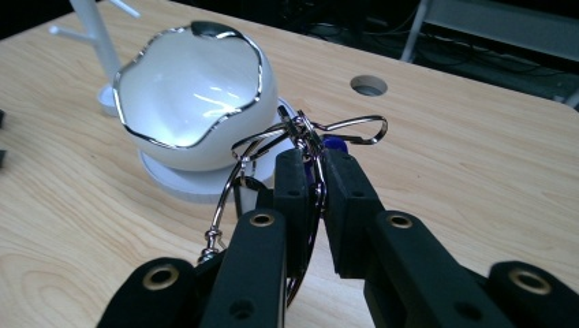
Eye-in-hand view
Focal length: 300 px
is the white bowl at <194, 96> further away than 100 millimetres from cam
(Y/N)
Y
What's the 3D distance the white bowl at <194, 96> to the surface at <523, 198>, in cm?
31.2 centimetres
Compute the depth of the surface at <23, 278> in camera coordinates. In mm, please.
226 millimetres
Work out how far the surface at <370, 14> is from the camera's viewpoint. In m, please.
1.975 metres
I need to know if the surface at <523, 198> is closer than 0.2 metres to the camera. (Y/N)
N
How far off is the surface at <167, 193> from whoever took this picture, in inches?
10.9 inches
